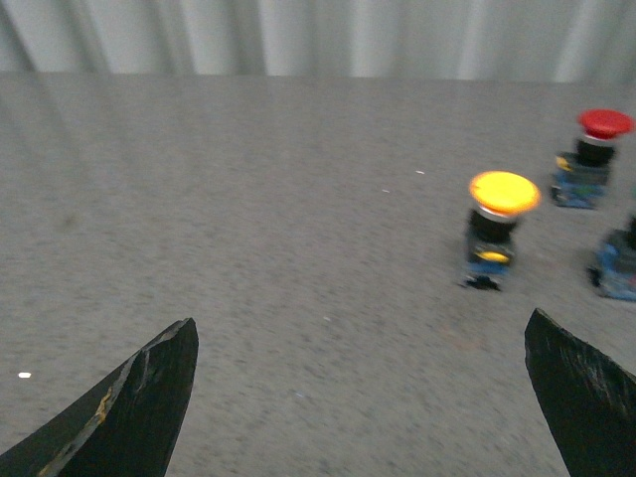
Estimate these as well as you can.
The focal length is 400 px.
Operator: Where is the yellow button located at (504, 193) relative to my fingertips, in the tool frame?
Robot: Right: 10.9 cm, down: 3.0 cm and forward: 15.4 cm
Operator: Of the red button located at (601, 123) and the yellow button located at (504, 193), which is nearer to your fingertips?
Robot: The yellow button
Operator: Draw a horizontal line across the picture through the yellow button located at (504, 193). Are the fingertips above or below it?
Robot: Below
